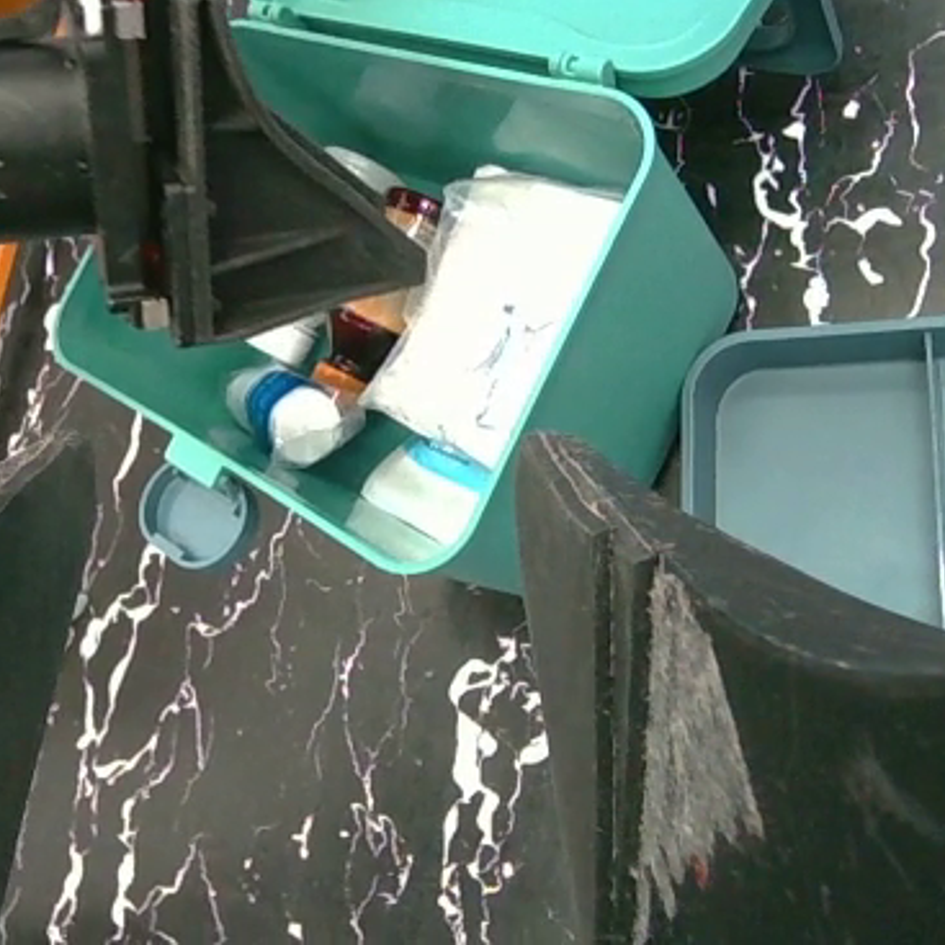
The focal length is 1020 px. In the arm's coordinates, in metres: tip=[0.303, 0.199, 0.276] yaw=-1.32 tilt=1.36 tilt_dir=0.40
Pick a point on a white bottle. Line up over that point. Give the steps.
White bottle: at (299, 423)
Spot straight below the gripper: (758, 644)
Gap right in the picture ≈ -0.142 m
Gap up in the picture ≈ 0.090 m
Picture right, in the arm's axes = (cos(yaw), sin(yaw)) = (cos(-1.32), sin(-1.32)) = (0.248, -0.969)
Picture up, in the arm's axes = (-sin(yaw), cos(yaw)) = (0.969, 0.248)
Move = gap right * picture right + gap up * picture up = -0.142 * (0.248, -0.969) + 0.090 * (0.969, 0.248) = (0.052, 0.160) m
New position = tip + move = (0.303, 0.199) + (0.052, 0.160) = (0.355, 0.359) m
Distance to move = sqrt(0.052^2 + 0.160^2) = 0.168 m
Lined up before the move (within 0.02 m)? 0.168 >= 0.02, so no
